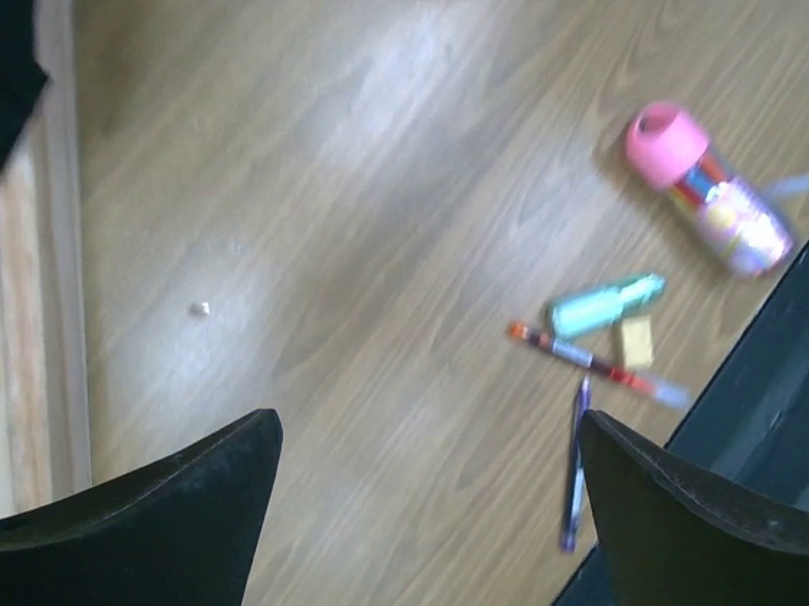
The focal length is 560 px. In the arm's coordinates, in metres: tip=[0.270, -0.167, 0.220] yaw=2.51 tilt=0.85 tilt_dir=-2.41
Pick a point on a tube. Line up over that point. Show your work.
Tube: pixel (707, 188)
Going straight down, the gripper lands at: (366, 366)
Error right in the image ≈ 0.208 m
Error up in the image ≈ 0.110 m
Image right, in the arm's axes = (cos(yaw), sin(yaw)) = (cos(2.51), sin(2.51)) = (-0.807, 0.590)
Image up, in the arm's axes = (-sin(yaw), cos(yaw)) = (-0.590, -0.807)
Move = error right × image right + error up × image up = 0.208 × (-0.807, 0.590) + 0.110 × (-0.590, -0.807) = (-0.233, 0.034) m
Goal = tip + move = (0.270, -0.167) + (-0.233, 0.034) = (0.037, -0.133) m
Distance to move = √((-0.233)² + 0.034²) = 0.235 m
Already lined up (within 0.02 m)? 0.235 ≥ 0.02, so no
